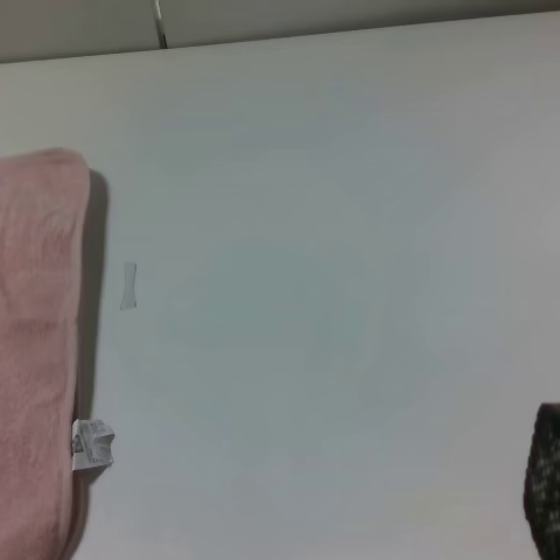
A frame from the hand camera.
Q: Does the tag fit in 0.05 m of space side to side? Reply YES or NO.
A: YES
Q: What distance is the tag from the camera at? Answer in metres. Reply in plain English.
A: The camera is 0.400 m from the tag.
